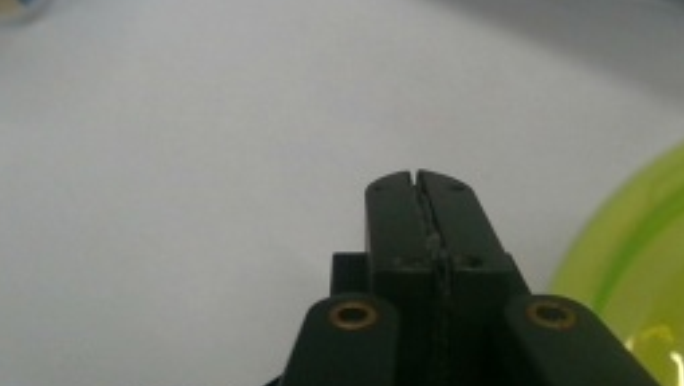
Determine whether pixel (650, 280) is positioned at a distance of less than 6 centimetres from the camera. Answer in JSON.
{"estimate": false}

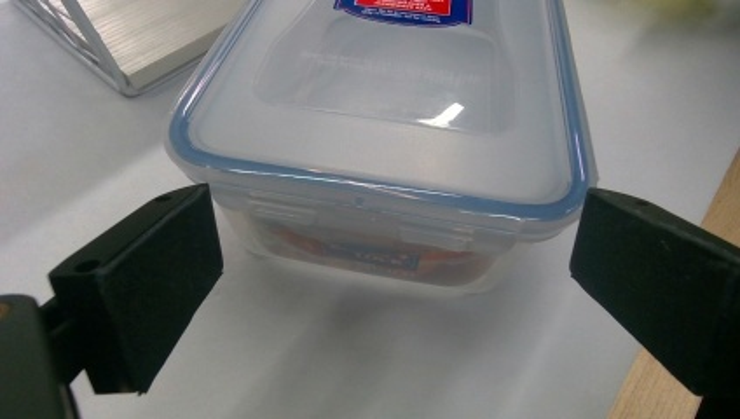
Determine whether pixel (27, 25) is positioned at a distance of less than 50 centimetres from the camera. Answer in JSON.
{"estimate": true}

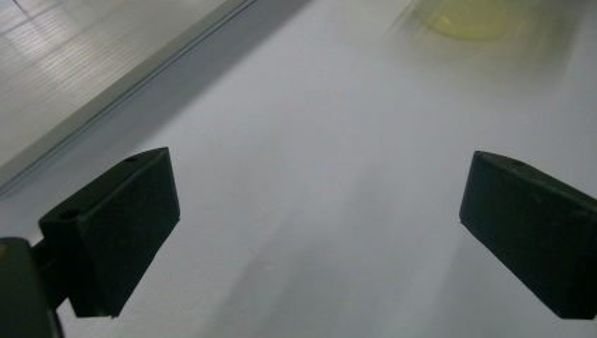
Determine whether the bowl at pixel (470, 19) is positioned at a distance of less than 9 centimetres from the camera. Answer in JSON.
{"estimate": false}

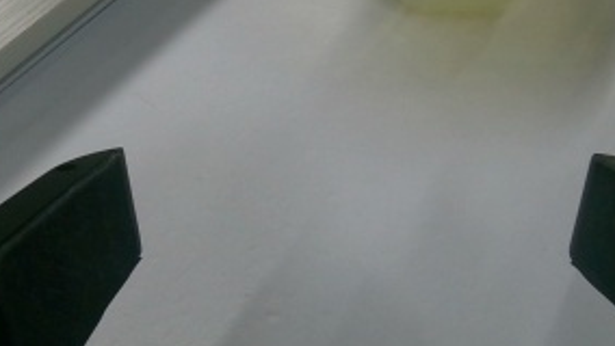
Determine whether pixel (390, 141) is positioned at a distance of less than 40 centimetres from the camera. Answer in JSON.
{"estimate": true}

